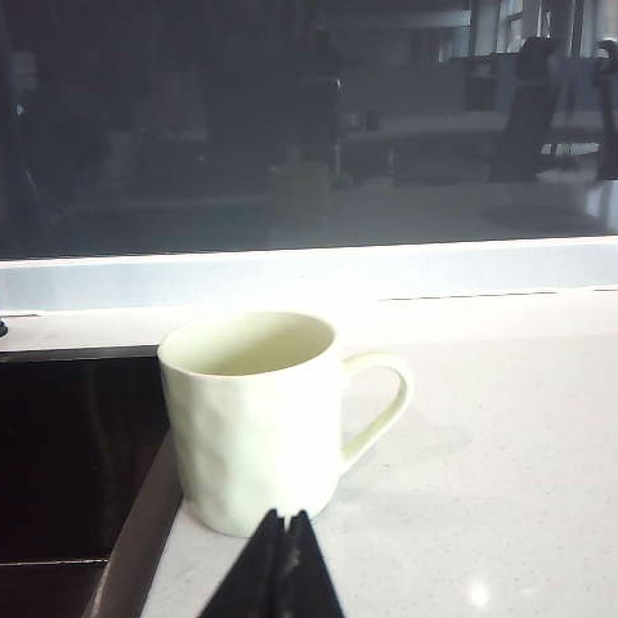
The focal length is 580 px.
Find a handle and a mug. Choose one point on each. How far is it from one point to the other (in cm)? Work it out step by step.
Handle: pixel (358, 444), depth ~ 31.4 cm
Mug: pixel (255, 380), depth ~ 25.5 cm
Difference in the image plane ~ 6.3 cm
Depth difference = 31.4 - 25.5 = 5.9 cm
Distance = sqrt(difference in the image plane**2 + depth difference**2) = sqrt(6.3**2 + 5.9**2) = 8.6 cm
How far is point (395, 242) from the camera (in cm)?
63.1
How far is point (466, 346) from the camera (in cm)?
50.3
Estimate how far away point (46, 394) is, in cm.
47.7
